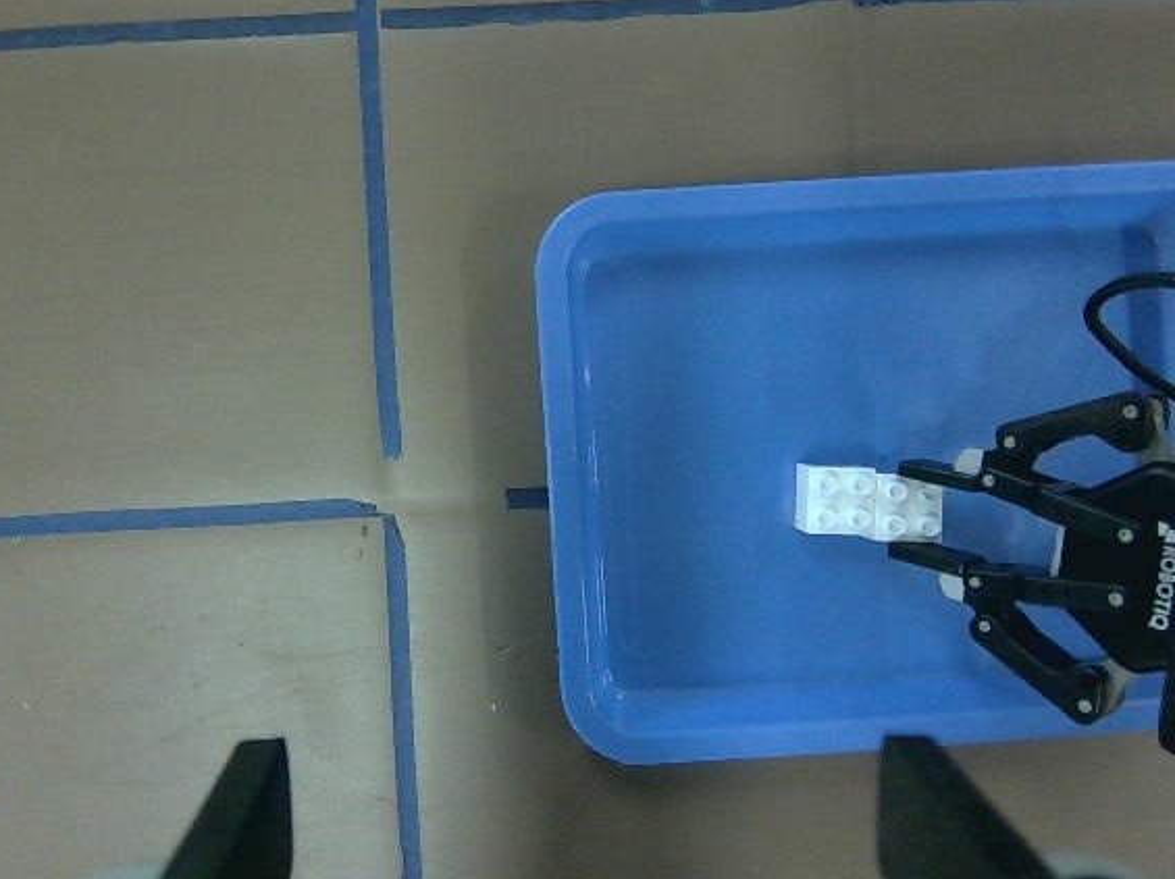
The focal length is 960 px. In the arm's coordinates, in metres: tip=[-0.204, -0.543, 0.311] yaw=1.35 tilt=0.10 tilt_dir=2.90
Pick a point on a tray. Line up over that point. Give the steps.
Tray: pixel (743, 333)
Where the gripper would land: (539, 515)
Offset right in the picture ≈ 0.101 m
Offset up in the picture ≈ 0.090 m
Picture right, in the arm's axes = (cos(yaw), sin(yaw)) = (cos(1.35), sin(1.35)) = (0.219, 0.976)
Picture up, in the arm's axes = (-sin(yaw), cos(yaw)) = (-0.976, 0.219)
Move = offset right × picture right + offset up × picture up = 0.101 × (0.219, 0.976) + 0.090 × (-0.976, 0.219) = (-0.066, 0.118) m
New position = tip + move = (-0.204, -0.543) + (-0.066, 0.118) = (-0.270, -0.425) m
Length of the move = √((-0.066)² + 0.118²) = 0.135 m
Lined up already (within 0.02 m)? 0.135 ≥ 0.02, so no
